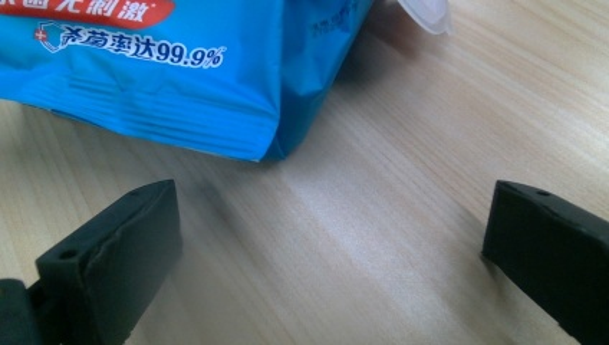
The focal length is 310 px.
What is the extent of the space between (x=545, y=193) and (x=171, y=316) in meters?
0.10

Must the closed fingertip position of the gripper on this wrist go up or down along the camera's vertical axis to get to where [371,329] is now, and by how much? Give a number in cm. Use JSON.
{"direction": "down", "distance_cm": 3.7}

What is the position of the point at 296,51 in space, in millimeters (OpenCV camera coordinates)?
(-2, -33, 86)

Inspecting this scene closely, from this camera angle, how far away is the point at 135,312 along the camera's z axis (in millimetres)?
65

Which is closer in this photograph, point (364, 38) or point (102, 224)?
point (102, 224)

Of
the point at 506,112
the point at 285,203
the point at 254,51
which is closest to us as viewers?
the point at 254,51

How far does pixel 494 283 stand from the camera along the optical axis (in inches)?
3.67

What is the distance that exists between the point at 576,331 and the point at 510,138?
7.4 centimetres

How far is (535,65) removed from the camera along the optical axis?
0.14 m

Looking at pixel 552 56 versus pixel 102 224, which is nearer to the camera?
pixel 102 224

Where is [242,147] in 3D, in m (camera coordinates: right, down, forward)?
(-0.015, -0.006, 0.073)

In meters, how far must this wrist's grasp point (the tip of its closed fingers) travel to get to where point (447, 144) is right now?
0.05

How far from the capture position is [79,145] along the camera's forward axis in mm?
113

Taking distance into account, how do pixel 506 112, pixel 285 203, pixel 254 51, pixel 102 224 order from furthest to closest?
pixel 506 112, pixel 285 203, pixel 254 51, pixel 102 224

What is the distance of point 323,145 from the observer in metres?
0.12

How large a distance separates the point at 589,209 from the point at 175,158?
14.3 cm

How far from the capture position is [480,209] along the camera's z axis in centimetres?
10.5

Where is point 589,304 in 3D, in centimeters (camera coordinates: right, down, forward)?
(5.6, 2.6, 6.1)

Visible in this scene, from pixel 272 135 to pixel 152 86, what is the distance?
0.120 feet

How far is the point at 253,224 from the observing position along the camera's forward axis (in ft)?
0.32

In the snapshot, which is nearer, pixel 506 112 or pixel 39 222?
pixel 39 222

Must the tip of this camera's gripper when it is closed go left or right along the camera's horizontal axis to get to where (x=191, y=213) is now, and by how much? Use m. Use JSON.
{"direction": "left", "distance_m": 0.045}

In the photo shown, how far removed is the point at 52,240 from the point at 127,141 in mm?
39

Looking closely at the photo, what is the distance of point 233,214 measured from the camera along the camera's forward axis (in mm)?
100

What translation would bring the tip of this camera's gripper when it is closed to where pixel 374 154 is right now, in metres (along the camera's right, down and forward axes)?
(0.017, -0.013, 0.001)

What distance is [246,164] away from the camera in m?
0.11

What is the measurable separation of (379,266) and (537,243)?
0.131 ft
